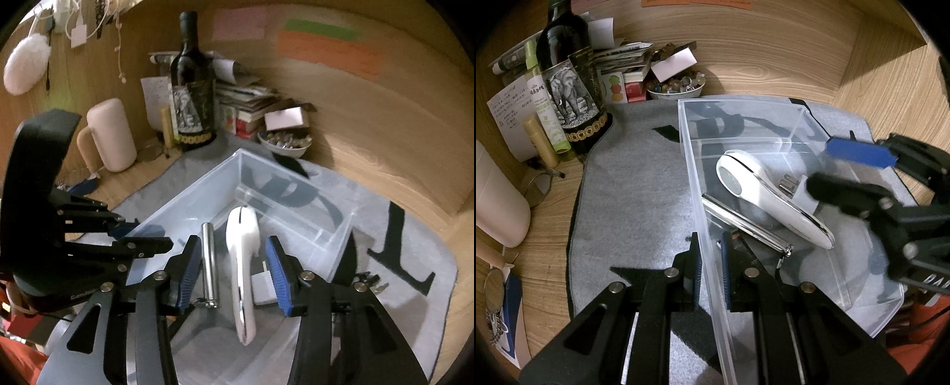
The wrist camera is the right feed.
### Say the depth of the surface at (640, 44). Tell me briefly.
It's about 7.1 inches away.

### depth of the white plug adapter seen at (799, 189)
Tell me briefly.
Looks like 6.7 inches.

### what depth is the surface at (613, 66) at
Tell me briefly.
Somewhere near 7.0 inches.

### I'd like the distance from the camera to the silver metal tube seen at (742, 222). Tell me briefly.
That's 6.5 inches.

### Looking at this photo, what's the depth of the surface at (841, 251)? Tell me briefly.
Looks like 6.7 inches.

